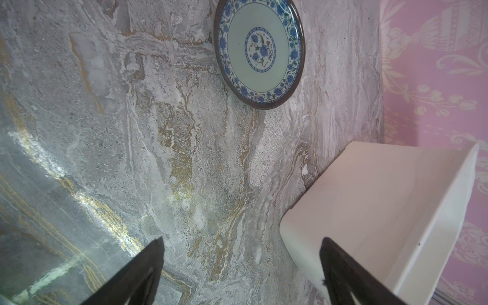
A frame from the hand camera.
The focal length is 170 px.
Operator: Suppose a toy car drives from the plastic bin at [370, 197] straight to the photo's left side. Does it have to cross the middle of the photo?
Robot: yes
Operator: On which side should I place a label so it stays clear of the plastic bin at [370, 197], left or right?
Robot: left
